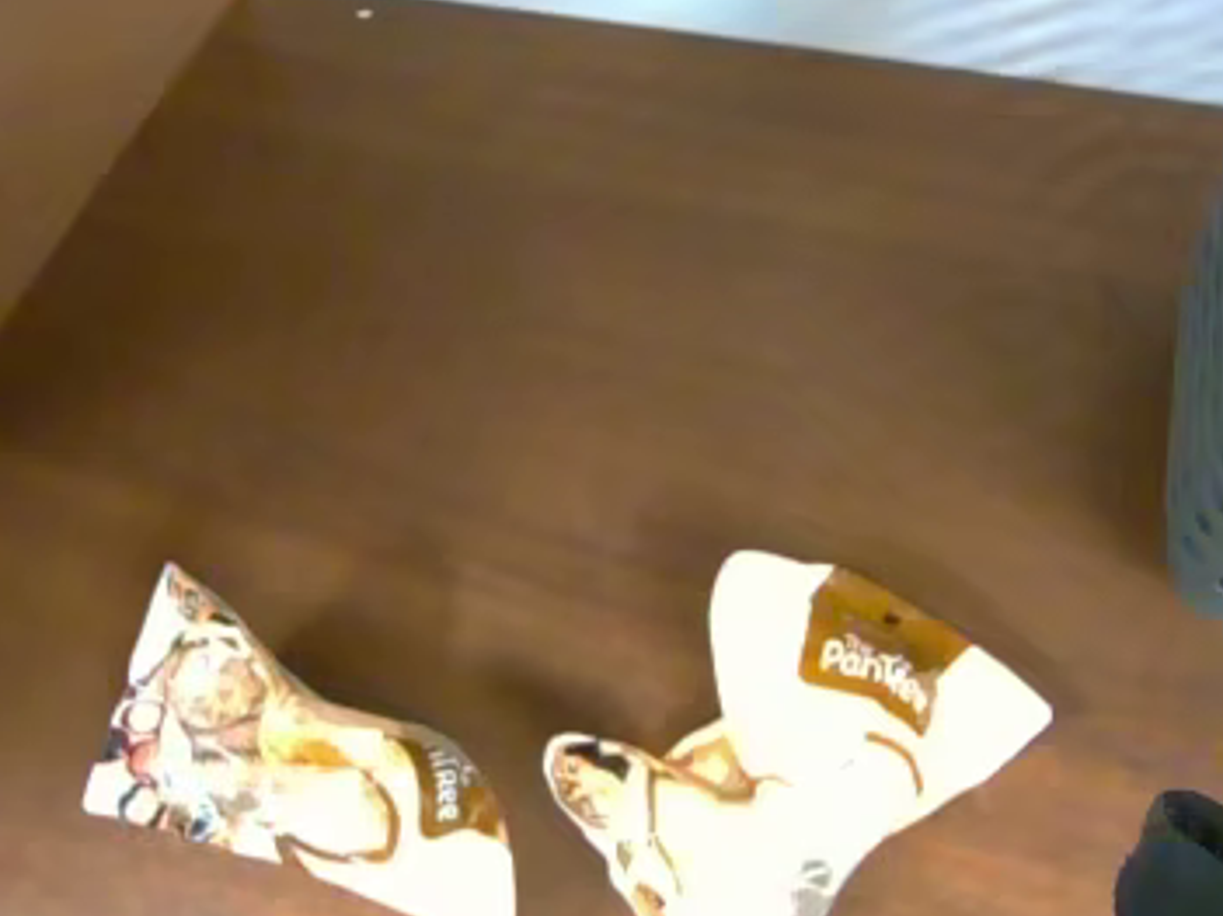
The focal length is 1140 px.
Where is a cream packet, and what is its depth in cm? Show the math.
Location: (301, 781)
Endpoints: (127, 689), (505, 823)
Size in the image = √((505 - 127)² + (823 - 689)²) = 401 px
True size ≈ 18.1 cm
Depth = focal length × true size / size in the image = 1140 × 18.1 / 401 = 51.5 cm
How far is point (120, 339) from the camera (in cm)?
68.6
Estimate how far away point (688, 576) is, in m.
0.56
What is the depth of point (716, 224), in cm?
67.4
